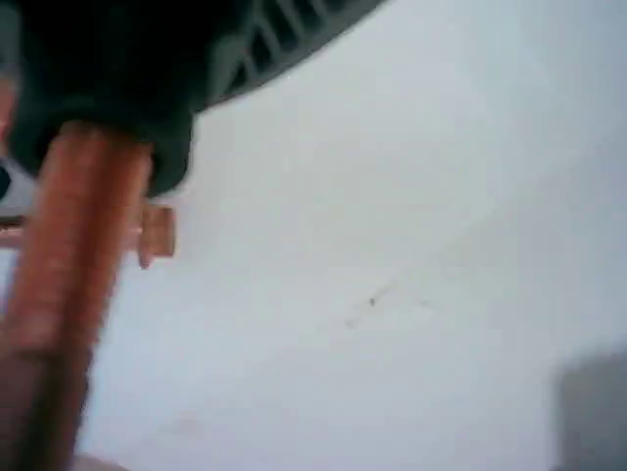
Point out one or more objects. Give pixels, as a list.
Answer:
- dark sleeve (99, 89)

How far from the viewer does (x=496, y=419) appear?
220 millimetres

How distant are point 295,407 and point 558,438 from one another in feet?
0.42

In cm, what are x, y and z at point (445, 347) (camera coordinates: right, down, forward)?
(7.7, 6.7, 25.1)

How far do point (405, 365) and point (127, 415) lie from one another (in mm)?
153

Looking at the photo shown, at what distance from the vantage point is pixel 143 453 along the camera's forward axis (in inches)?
8.92

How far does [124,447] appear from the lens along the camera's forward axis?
0.753ft

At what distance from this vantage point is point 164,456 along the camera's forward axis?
0.23 m

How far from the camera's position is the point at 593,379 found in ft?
0.75

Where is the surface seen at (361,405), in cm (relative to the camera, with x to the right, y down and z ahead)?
(2.8, 9.2, 23.3)

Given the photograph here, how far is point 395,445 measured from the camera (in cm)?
21.6

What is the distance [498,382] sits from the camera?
234 millimetres

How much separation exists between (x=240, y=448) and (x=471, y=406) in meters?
0.12

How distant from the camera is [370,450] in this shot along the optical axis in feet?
0.71

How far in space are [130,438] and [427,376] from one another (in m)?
0.16
